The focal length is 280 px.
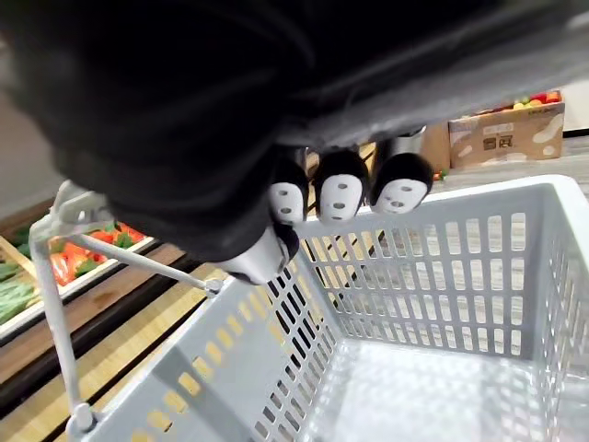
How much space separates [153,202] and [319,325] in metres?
0.312

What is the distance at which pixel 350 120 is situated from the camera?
0.064 metres

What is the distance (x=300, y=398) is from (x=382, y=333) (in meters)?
0.125

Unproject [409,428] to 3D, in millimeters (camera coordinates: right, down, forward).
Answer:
(121, 195, 274)

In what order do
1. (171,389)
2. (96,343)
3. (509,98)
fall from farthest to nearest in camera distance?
1. (96,343)
2. (171,389)
3. (509,98)

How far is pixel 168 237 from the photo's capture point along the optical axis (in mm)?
75

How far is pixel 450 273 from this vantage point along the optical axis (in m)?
0.256

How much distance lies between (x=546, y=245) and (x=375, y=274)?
138 millimetres

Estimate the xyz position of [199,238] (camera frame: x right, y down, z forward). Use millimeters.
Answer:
(-23, 2, 72)

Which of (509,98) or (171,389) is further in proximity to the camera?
(171,389)

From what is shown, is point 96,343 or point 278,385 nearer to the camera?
point 278,385

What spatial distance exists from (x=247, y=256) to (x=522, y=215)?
0.764 ft

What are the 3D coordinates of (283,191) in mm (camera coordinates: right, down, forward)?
(-1, -12, 85)

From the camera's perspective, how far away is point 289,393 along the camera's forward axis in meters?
0.298

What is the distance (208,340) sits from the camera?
23.5 centimetres

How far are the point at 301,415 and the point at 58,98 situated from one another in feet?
1.144

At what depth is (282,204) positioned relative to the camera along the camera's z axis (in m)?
0.089

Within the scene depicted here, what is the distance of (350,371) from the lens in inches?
13.36

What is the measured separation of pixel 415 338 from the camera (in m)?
0.336

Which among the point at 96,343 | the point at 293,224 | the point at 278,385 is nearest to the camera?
the point at 293,224

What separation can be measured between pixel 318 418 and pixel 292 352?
3.26 inches

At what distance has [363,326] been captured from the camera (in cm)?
35.5

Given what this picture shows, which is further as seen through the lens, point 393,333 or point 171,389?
point 393,333
